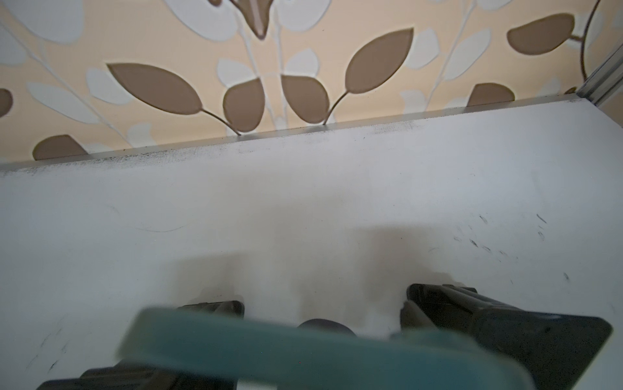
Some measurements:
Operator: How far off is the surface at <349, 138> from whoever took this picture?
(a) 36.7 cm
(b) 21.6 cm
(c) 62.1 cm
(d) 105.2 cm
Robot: (a)
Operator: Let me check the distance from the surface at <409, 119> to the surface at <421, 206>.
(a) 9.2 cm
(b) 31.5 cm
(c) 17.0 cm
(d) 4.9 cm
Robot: (c)
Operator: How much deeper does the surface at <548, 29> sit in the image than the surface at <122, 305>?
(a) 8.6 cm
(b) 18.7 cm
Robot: (a)
